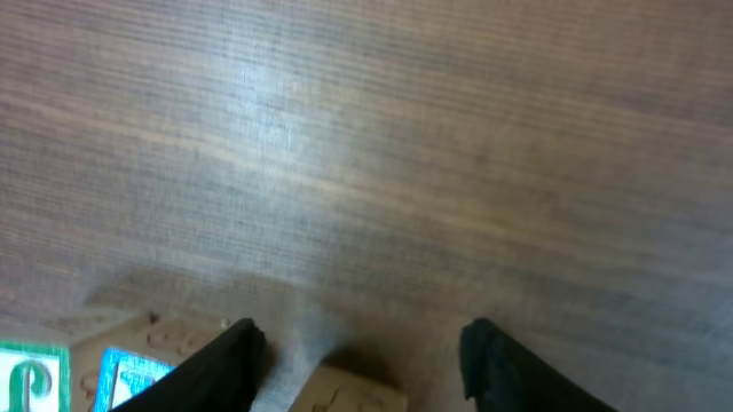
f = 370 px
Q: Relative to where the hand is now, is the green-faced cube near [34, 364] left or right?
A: To center on the green-faced cube near [34, 364], the arm must translate left.
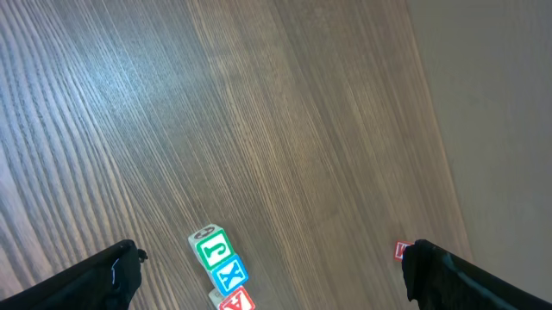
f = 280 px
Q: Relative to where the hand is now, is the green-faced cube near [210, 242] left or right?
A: To center on the green-faced cube near [210, 242], the arm must translate left.
